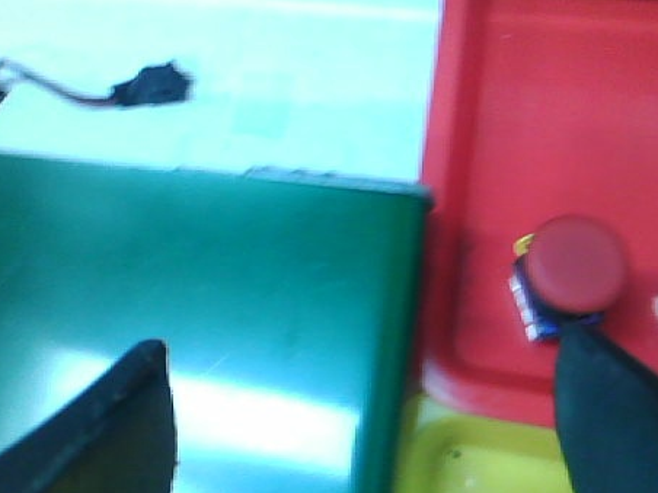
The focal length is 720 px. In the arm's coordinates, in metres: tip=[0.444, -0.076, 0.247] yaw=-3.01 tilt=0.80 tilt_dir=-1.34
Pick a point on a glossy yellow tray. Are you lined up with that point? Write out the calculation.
Glossy yellow tray: pixel (484, 490)
Where the gripper would land if lowered straight down: (428, 474)
Offset right in the image ≈ 0.023 m
Offset up in the image ≈ -0.006 m
Image right, in the arm's axes = (cos(yaw), sin(yaw)) = (cos(-3.01), sin(-3.01)) = (-0.991, -0.131)
Image up, in the arm's axes = (-sin(yaw), cos(yaw)) = (0.131, -0.991)
Move = offset right × image right + offset up × image up = 0.023 × (-0.991, -0.131) + (-0.006) × (0.131, -0.991) = (-0.024, 0.003) m
Target = tip + move = (0.444, -0.076) + (-0.024, 0.003) = (0.420, -0.073) m
Distance to move = √((-0.024)² + 0.003²) = 0.024 m
Lined up (within 0.02 m)? 0.024 ≥ 0.02, so no
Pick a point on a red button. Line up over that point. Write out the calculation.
Red button: pixel (574, 259)
Where the gripper would land if lowered straight down: (428, 474)
Offset right in the image ≈ 0.062 m
Offset up in the image ≈ 0.069 m
Image right, in the arm's axes = (cos(yaw), sin(yaw)) = (cos(-3.01), sin(-3.01)) = (-0.991, -0.131)
Image up, in the arm's axes = (-sin(yaw), cos(yaw)) = (0.131, -0.991)
Move = offset right × image right + offset up × image up = 0.062 × (-0.991, -0.131) + 0.069 × (0.131, -0.991) = (-0.052, -0.077) m
Target = tip + move = (0.444, -0.076) + (-0.052, -0.077) = (0.392, -0.153) m
Distance to move = √((-0.052)² + (-0.077)²) = 0.093 m
Lined up before moving (within 0.02 m)? 0.093 ≥ 0.02, so no
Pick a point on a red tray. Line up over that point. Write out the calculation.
Red tray: pixel (632, 85)
Where the gripper would land if lowered straight down: (428, 474)
Offset right in the image ≈ 0.116 m
Offset up in the image ≈ 0.184 m
Image right, in the arm's axes = (cos(yaw), sin(yaw)) = (cos(-3.01), sin(-3.01)) = (-0.991, -0.131)
Image up, in the arm's axes = (-sin(yaw), cos(yaw)) = (0.131, -0.991)
Move = offset right × image right + offset up × image up = 0.116 × (-0.991, -0.131) + 0.184 × (0.131, -0.991) = (-0.091, -0.198) m
Target = tip + move = (0.444, -0.076) + (-0.091, -0.198) = (0.353, -0.274) m
Distance to move = √((-0.091)² + (-0.198)²) = 0.218 m
Lined up before moving (within 0.02 m)? 0.218 ≥ 0.02, so no
